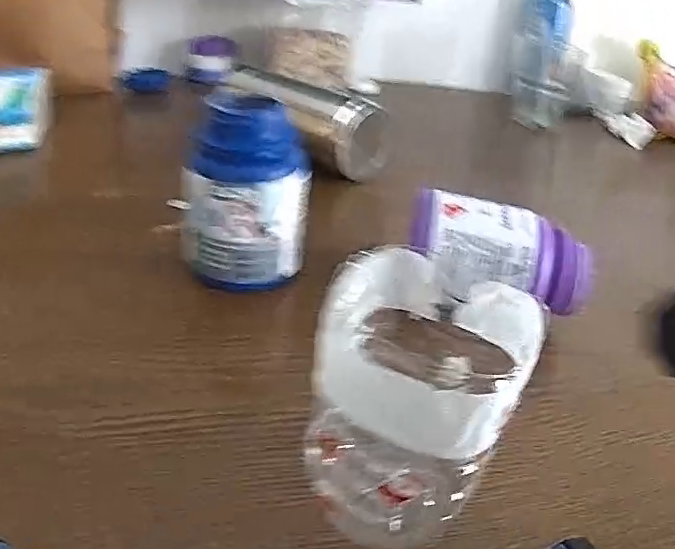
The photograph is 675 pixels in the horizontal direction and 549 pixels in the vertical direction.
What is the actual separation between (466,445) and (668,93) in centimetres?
82.7

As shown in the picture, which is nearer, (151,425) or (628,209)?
(151,425)

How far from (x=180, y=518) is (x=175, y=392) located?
6.9cm

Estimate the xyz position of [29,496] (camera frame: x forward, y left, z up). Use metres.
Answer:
(0.205, 0.118, -0.083)

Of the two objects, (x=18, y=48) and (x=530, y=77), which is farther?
(x=530, y=77)

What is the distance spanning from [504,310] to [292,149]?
0.163 metres

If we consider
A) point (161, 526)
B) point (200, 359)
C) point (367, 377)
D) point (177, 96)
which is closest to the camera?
point (367, 377)

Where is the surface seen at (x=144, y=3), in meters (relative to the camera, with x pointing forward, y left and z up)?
(0.668, 0.221, 0.334)

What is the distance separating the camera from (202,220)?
316 mm

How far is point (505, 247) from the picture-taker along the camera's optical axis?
0.305m

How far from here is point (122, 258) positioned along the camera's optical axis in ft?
1.156

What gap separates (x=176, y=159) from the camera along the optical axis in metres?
0.489

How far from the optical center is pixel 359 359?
17.0cm

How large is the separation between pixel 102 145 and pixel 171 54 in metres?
0.260

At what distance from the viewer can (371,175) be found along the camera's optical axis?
1.606ft

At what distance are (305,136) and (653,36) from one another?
2.254ft

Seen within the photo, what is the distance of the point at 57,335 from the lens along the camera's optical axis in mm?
287

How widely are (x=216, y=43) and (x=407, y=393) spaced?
631 mm

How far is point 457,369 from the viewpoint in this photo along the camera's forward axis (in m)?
0.170

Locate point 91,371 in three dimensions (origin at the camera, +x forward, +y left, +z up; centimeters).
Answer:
(26.9, 11.5, -4.4)

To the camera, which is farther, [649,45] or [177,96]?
[649,45]

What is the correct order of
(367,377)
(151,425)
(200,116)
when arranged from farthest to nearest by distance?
(200,116), (151,425), (367,377)

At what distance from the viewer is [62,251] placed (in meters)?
0.353
